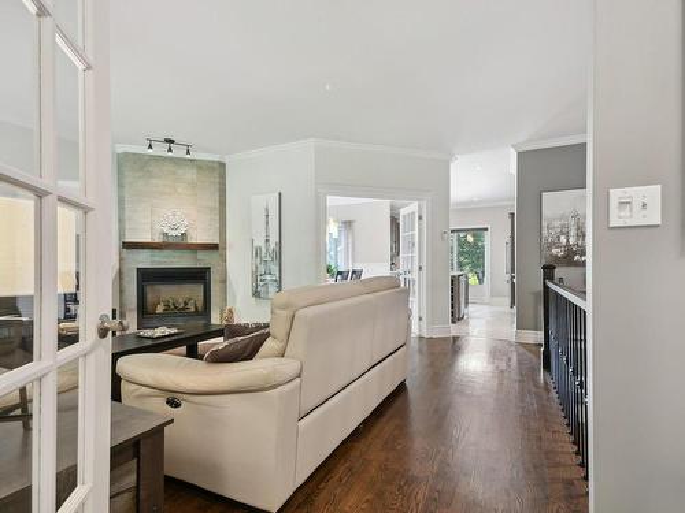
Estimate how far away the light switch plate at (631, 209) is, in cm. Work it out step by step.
Edge pixels: (608, 206), (661, 206)
Real span: about 15.0 cm
Span in pixels = 661 - 608 = 53 px
Focal length: about 380 px
Distance from the camera = focal length * real span / span in pixels = 380 * 15.0 / 53 = 107.5 cm
